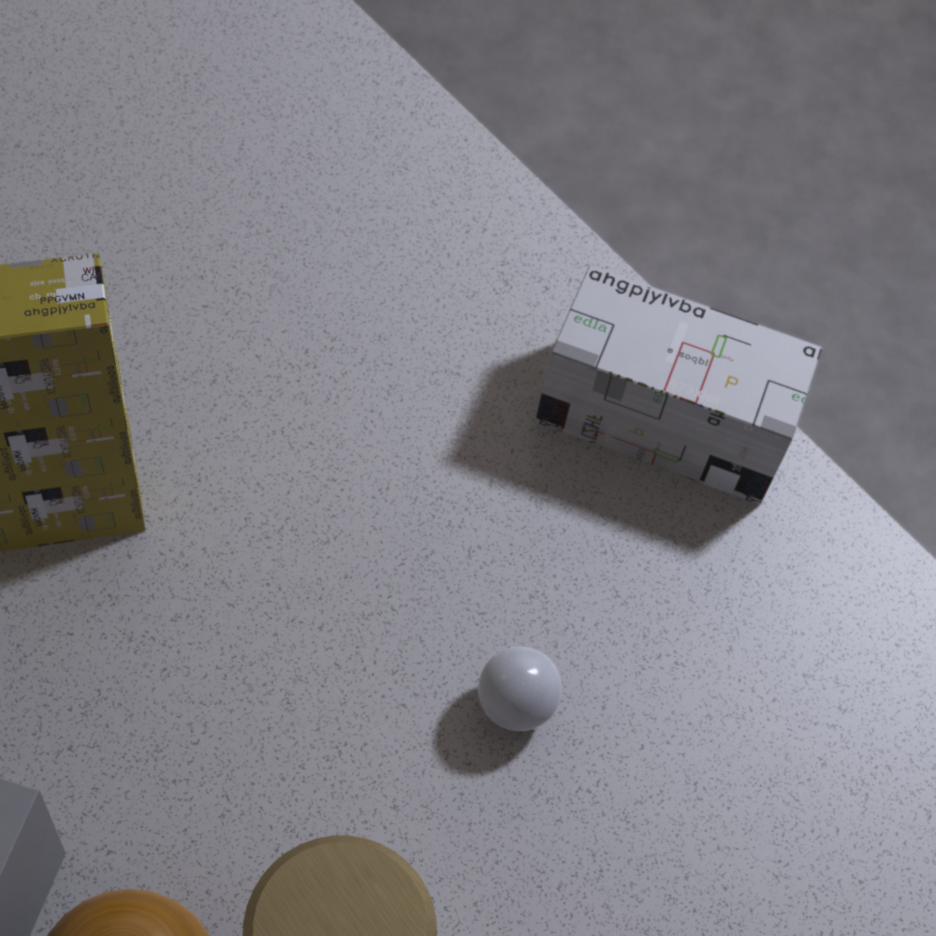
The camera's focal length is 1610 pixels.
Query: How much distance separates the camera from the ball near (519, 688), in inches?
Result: 29.3
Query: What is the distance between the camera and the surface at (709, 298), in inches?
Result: 82.1
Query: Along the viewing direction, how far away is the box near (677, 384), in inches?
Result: 31.7
